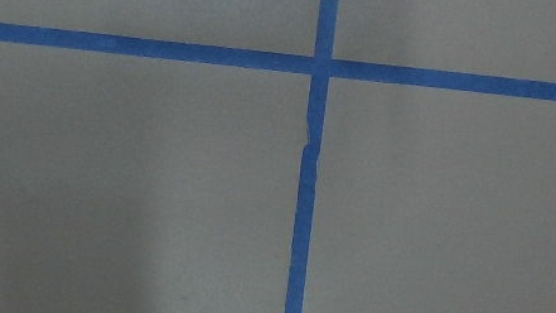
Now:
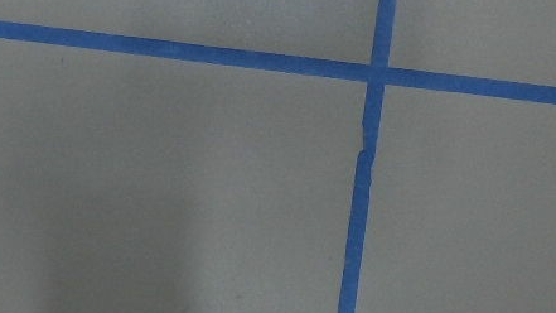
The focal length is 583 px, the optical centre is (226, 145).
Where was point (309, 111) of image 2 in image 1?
[252, 105]
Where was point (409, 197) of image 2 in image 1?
[355, 192]
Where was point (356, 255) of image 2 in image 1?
[302, 252]
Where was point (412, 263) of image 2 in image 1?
[360, 258]
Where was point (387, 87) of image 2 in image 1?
[331, 80]
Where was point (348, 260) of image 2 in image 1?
[295, 257]
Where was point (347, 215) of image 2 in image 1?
[293, 211]
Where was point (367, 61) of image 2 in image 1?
[311, 53]
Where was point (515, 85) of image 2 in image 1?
[460, 76]
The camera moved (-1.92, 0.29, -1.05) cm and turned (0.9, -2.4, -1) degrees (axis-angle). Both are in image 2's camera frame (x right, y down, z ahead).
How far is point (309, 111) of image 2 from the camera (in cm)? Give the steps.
Same point in image 1: (252, 105)
Lens distortion: small
Without the rotation = (252, 105) rotated by (-0.9, 2.4, 1) degrees = (277, 115)
Shift in x = 277 − 309 = -32 px
Pixels from centre = 277 − 226 = 51 px
Depth = (focal length × move right − pixels from centre × move ahead) / shift = (583 × (-1.92) − 51 × (-1.05)) / (-32) = (-1119.36 − (-53.55)) / (-32) = -1065.81 / (-32) = 33.3 cm
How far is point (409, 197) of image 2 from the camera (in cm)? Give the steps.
Same point in image 1: (355, 192)
Lens distortion: small
Without the rotation = (355, 192) rotated by (-0.9, 2.4, 1) degrees = (380, 204)
Shift in x = 380 − 409 = -29 px
Pixels from centre = 380 − 226 = 154 px
Depth = (focal length × move right − pixels from centre × move ahead) / shift = (583 × (-1.92) − 154 × (-1.05)) / (-29) = (-1119.36 − (-161.7)) / (-29) = -957.66 / (-29) = 33.0 cm
